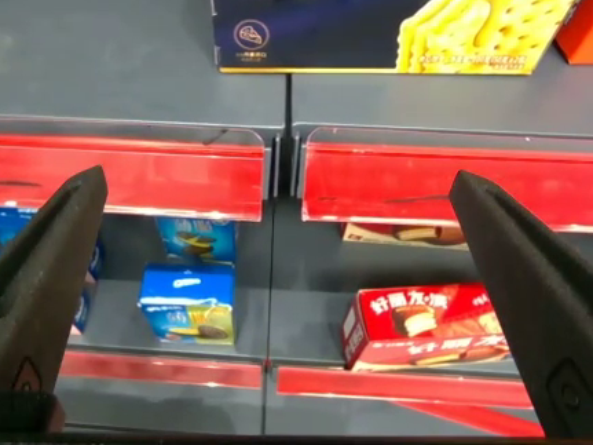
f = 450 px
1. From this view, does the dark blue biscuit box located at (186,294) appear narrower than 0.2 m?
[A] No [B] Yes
B
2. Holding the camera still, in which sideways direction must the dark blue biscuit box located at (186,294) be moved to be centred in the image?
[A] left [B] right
B
